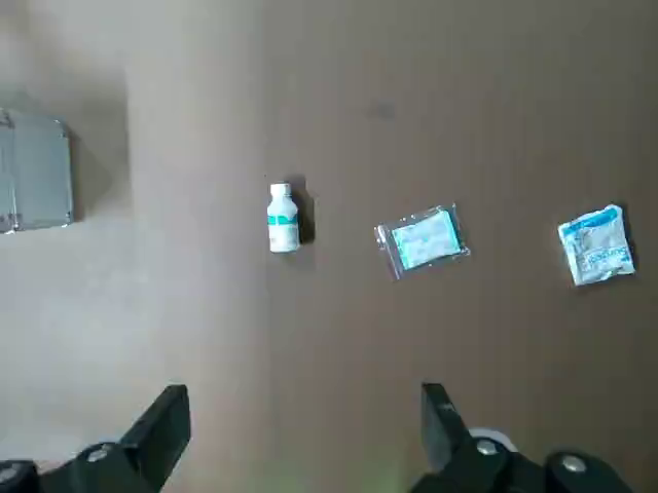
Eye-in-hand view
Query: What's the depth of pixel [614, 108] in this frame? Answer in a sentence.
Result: Relative to the camera, pixel [614, 108] sits at a depth of 571 mm.
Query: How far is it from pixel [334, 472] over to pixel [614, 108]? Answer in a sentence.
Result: The estimated distance from pixel [614, 108] to pixel [334, 472] is 723 mm.
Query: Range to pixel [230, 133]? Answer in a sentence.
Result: From the lens, pixel [230, 133] is about 604 mm away.
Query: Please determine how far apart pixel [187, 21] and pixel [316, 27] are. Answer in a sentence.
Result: Pixel [187, 21] and pixel [316, 27] are 191 mm apart.
